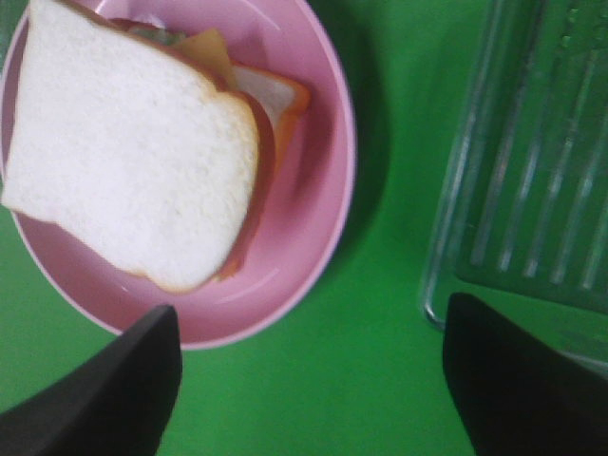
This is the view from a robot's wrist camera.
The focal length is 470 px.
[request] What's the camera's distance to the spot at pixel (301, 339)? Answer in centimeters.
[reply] 25.4 centimeters
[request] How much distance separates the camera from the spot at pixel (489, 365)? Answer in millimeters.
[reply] 95 millimeters
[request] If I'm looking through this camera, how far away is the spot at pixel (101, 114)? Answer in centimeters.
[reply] 21.2 centimeters
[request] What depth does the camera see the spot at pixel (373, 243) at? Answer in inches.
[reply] 9.1 inches
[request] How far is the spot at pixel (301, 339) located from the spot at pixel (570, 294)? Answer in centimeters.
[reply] 12.9 centimeters
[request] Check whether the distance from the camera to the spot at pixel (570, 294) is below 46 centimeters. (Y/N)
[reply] Y
